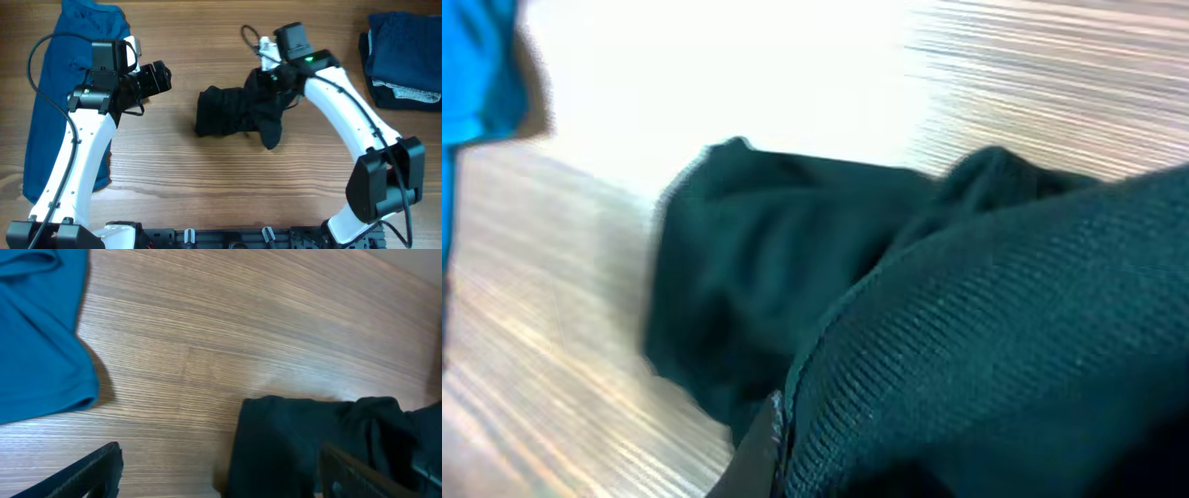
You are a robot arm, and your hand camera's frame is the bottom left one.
The blue T-shirt seen at column 34, row 331: nearer than 11 cm to the end effector's fingertips?
A) No B) Yes
Answer: A
